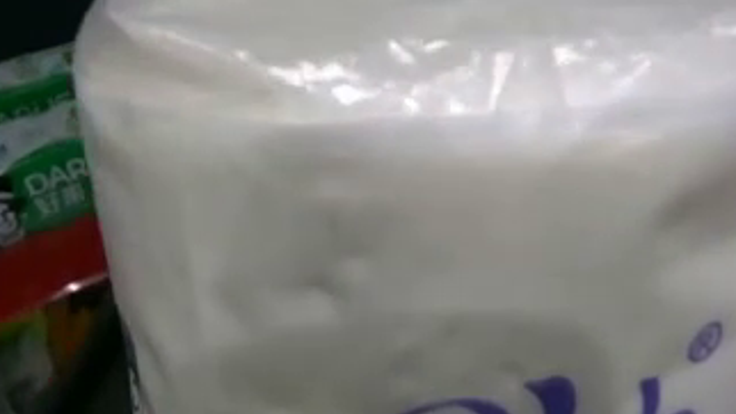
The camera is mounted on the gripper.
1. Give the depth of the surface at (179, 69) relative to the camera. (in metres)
around 0.063m
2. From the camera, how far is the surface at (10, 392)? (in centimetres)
around 71.8cm
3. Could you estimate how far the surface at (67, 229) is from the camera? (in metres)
around 0.442m
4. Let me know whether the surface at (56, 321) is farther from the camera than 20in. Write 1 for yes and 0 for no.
1
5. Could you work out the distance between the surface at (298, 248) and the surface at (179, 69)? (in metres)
around 0.018m
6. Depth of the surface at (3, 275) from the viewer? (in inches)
around 16.9in
